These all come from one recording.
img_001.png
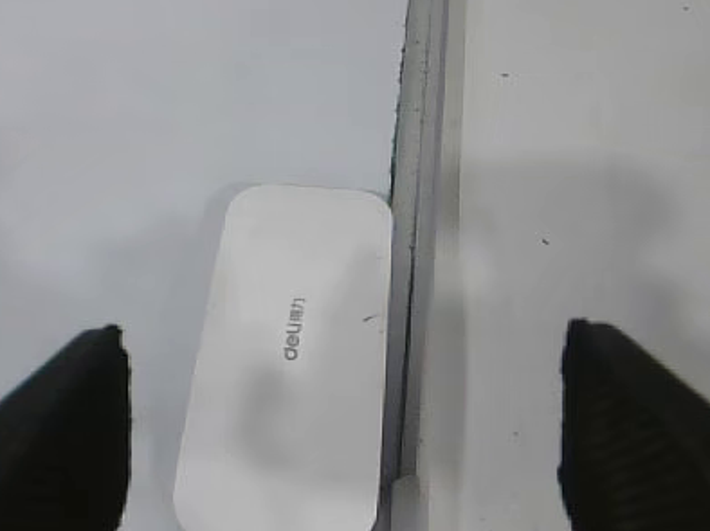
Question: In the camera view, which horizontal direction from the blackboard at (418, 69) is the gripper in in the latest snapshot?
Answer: Left

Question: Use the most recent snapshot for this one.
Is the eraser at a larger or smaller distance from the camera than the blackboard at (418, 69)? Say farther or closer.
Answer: Closer

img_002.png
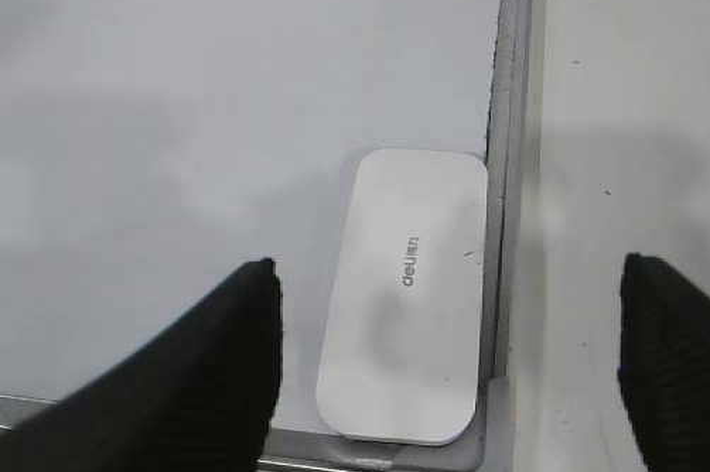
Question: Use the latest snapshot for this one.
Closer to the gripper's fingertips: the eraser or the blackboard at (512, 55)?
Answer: The eraser

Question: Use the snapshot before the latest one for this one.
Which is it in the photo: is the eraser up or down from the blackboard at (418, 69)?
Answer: Down

